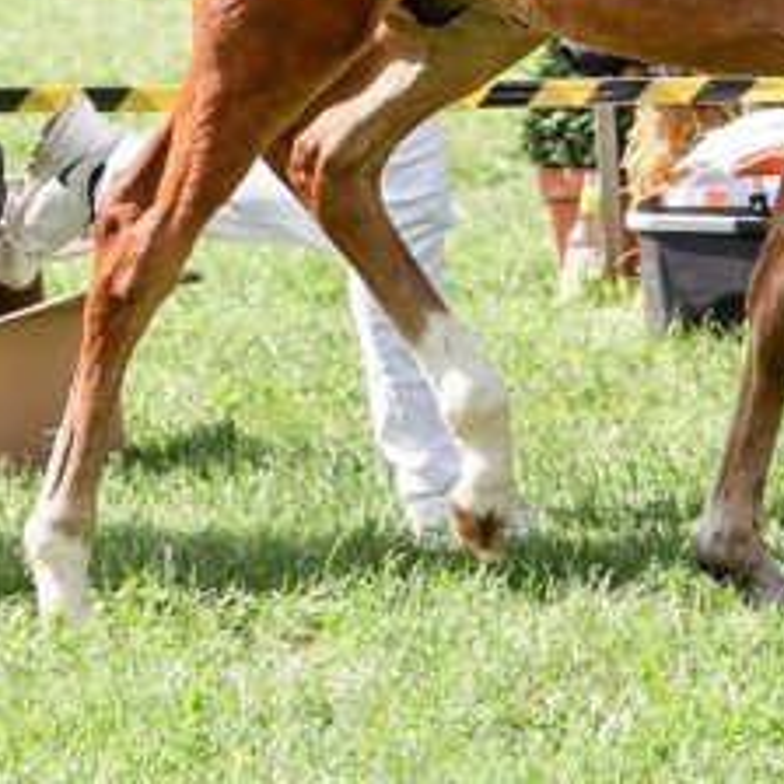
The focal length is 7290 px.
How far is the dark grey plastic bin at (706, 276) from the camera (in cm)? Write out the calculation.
Edge pixels: (628, 228), (767, 228)
Real size ≈ 32.1 cm
Size in pixels = 767 − 628 = 139 px
Depth = focal length × real size ÷ size in pixels = 7290 × 32.1 ÷ 139 = 1683.5 cm
